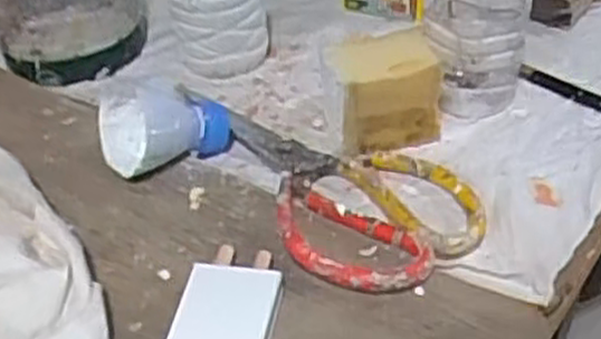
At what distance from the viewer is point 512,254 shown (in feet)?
1.564

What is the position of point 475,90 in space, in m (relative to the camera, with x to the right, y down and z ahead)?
(0.112, -0.051, 0.550)

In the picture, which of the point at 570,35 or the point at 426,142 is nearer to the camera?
the point at 426,142

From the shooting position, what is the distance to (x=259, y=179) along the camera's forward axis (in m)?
0.532

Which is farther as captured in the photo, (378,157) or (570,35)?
(570,35)

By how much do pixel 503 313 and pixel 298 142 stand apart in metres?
0.168

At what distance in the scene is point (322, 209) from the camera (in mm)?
494

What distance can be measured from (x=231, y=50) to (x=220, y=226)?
14.0 centimetres

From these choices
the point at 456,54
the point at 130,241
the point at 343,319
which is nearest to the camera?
the point at 343,319

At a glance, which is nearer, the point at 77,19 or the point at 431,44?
the point at 431,44

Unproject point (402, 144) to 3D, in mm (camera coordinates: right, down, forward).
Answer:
(64, -16, 541)

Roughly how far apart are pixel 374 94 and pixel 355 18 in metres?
0.155

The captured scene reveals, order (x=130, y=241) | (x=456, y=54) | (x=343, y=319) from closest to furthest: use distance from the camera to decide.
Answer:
1. (x=343, y=319)
2. (x=130, y=241)
3. (x=456, y=54)

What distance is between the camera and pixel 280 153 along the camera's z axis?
1.740 ft

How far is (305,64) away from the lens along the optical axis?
0.604 m

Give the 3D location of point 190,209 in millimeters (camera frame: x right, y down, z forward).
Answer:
(-62, 23, 506)

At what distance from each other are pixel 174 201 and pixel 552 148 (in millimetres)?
235

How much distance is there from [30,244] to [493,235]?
249 millimetres

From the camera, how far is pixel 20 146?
1.800 feet

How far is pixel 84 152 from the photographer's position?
0.539 meters

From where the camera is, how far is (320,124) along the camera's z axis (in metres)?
0.564

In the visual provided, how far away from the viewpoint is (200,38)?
582 mm

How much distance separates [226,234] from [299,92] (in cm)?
14.3
